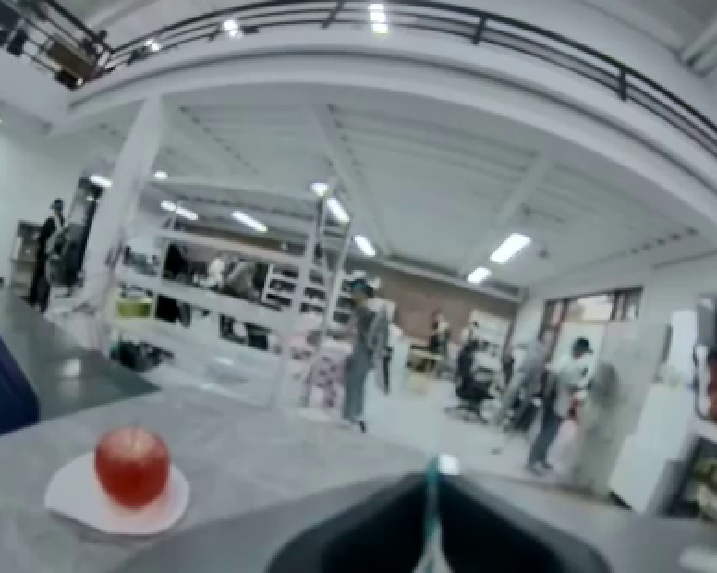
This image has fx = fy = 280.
Depth of the surface at (239, 156) from the viewer (feet)? 12.9 ft.
Please give distance of the surface at (566, 490) from the surface at (276, 170). Give it in feet. 17.3 ft.
What distance separates the surface at (599, 418) from the camera (feet)? 6.4 ft.
So how far away from us is the surface at (625, 477) in this picture (feet)? 4.1 ft.
Give the depth of the surface at (276, 170) relative to the camera. Give it in feet. 13.5 ft.
camera to the surface at (557, 193) distance pls
Give it in feet. 7.7 ft.
